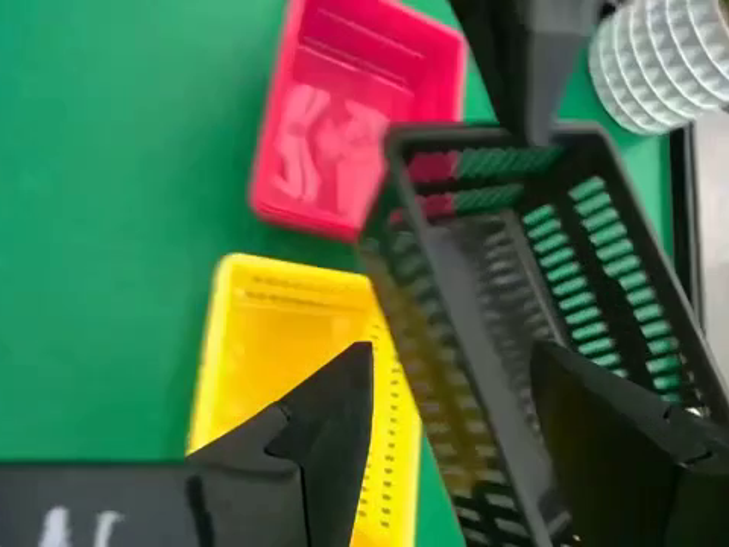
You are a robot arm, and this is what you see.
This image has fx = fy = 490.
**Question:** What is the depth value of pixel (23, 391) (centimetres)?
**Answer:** Around 25.0cm.

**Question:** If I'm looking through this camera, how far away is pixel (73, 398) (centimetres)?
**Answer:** It's roughly 25.7cm from the lens.

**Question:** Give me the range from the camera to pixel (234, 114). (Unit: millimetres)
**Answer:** Somewhere near 314mm.

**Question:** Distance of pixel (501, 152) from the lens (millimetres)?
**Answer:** Around 163mm.

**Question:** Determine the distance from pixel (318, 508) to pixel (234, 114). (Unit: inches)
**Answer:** My estimate is 11.5in.

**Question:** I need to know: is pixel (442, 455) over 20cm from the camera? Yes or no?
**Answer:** no

